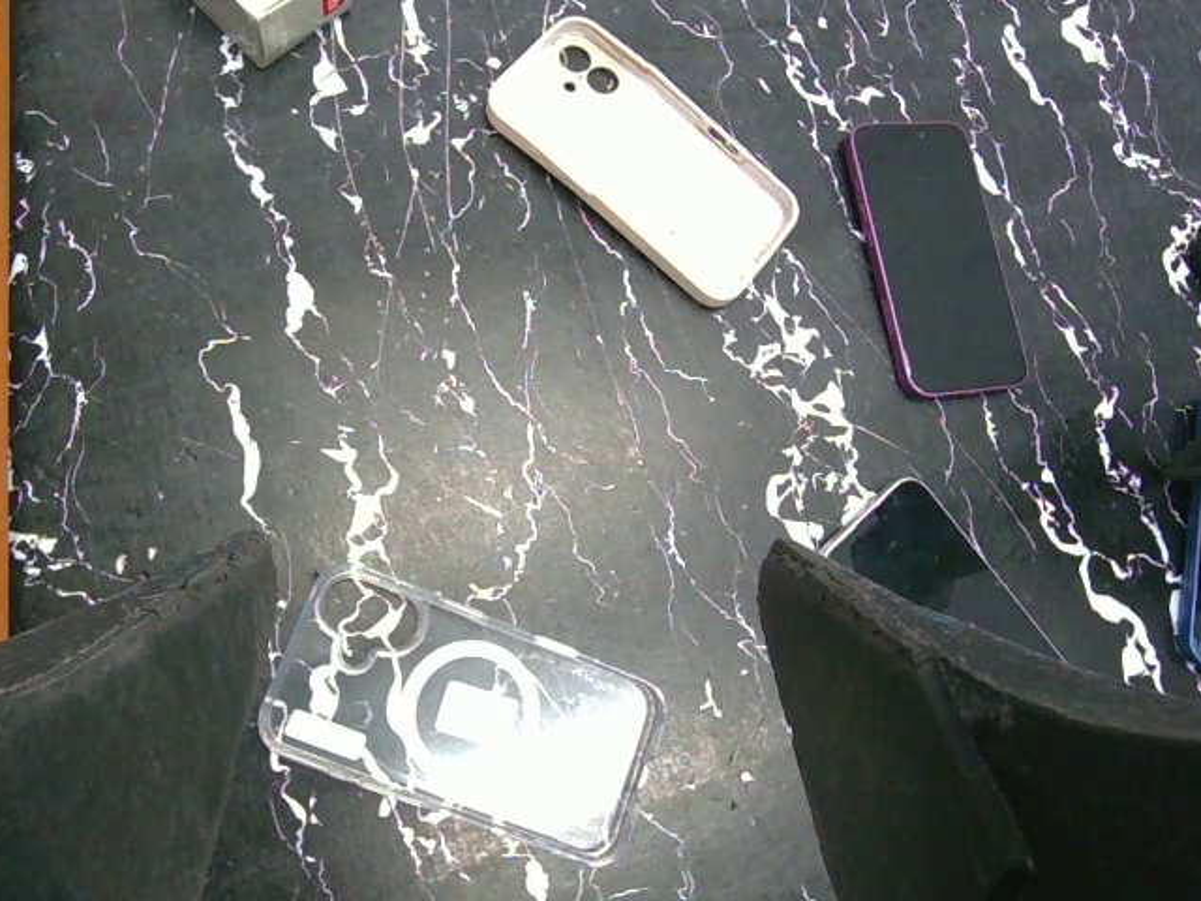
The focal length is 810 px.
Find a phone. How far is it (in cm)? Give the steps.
Location: (909, 160)
Edge pixels: (903, 124), (967, 393)
Size in the image = √((967 − 903)² + (393 − 124)²) = 277 px
Actual size ≈ 14.6 cm
Distance from the camera = focal length × actual size ÷ size in the image = 810 × 14.6 ÷ 277 = 42.7 cm
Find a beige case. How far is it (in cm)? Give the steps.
Location: (638, 151)
Edge pixels: (524, 54), (767, 261)
Size in the image = √((767 − 524)² + (261 − 54)²) = 319 px
Actual size ≈ 15.4 cm
Distance from the camera = focal length × actual size ÷ size in the image = 810 × 15.4 ÷ 319 = 39.1 cm
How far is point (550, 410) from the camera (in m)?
0.36
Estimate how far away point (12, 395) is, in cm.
31.4
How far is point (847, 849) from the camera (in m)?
0.11
